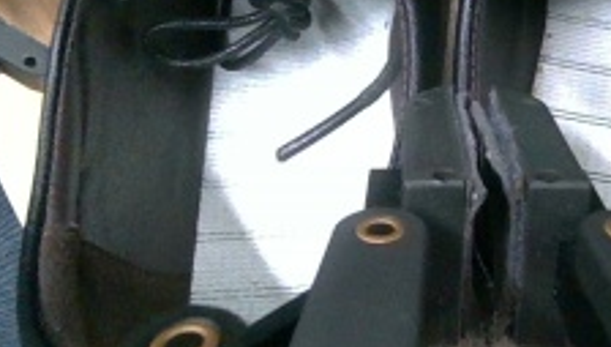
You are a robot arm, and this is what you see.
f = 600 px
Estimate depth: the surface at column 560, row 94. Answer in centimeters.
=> about 17 cm
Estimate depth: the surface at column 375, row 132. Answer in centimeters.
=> about 19 cm
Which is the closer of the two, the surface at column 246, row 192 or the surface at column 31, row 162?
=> the surface at column 246, row 192
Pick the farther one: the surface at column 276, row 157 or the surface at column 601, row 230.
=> the surface at column 276, row 157
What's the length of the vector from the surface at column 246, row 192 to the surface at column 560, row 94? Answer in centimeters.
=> about 10 cm
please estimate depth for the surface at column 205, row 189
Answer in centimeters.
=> about 19 cm
